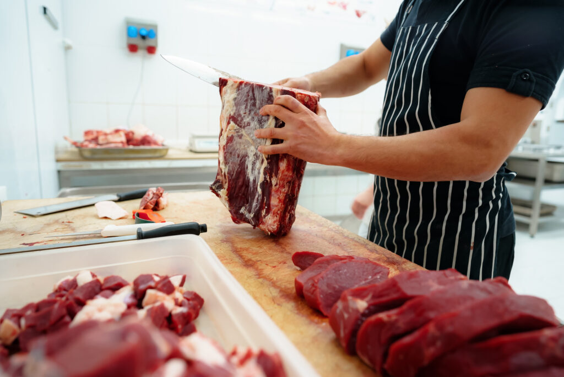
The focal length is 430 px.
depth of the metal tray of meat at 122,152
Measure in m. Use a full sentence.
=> In camera coordinates, the metal tray of meat at 122,152 has a depth of 1.85 m.
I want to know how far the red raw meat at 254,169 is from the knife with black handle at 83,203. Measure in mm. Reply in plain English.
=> Straight-line distance, the red raw meat at 254,169 to the knife with black handle at 83,203: 533 mm.
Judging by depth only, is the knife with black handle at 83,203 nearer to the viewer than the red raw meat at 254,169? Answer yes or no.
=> no
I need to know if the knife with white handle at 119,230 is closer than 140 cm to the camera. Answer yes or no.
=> yes
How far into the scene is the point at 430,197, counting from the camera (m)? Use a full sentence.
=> In camera coordinates, the point at 430,197 has a depth of 1.05 m.
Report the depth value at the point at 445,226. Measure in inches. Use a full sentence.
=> The range from the camera to the point at 445,226 is 41 in.
